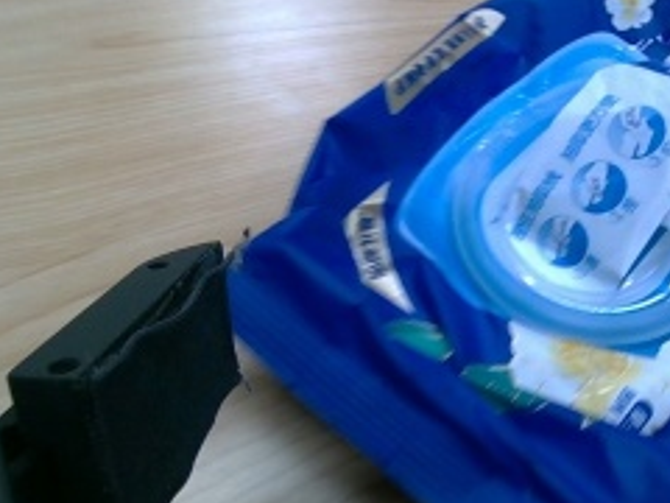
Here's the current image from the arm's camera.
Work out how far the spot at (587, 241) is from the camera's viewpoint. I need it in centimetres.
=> 15.8
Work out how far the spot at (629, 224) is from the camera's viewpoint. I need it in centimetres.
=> 15.6
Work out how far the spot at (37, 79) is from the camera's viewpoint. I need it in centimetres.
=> 22.1
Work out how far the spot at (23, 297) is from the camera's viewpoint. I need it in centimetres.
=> 16.9
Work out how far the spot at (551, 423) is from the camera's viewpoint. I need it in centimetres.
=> 13.4
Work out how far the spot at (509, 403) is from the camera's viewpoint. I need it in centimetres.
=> 13.6
